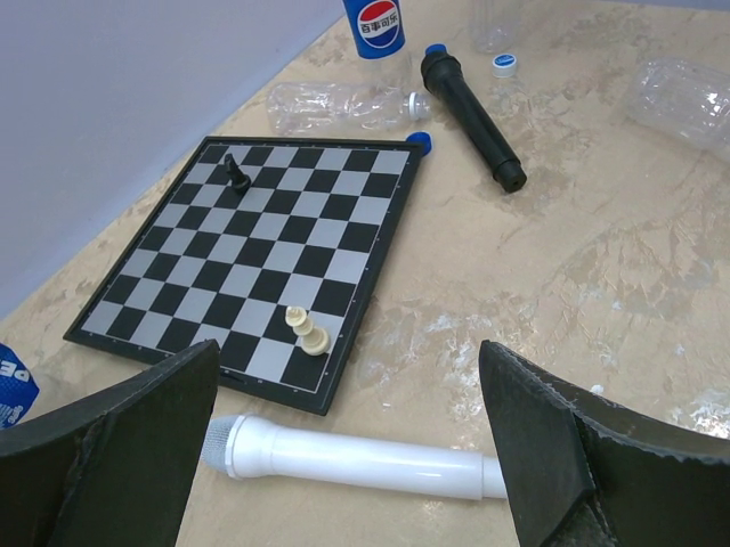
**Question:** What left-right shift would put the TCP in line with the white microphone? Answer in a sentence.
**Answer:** It comes to 0.084m to the left.

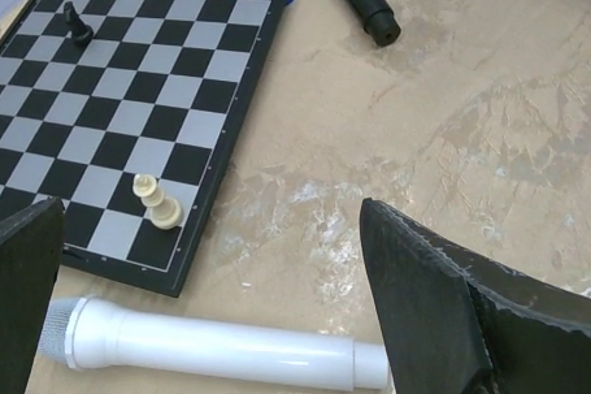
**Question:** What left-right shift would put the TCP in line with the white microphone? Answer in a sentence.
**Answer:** It comes to 0.088m to the left.

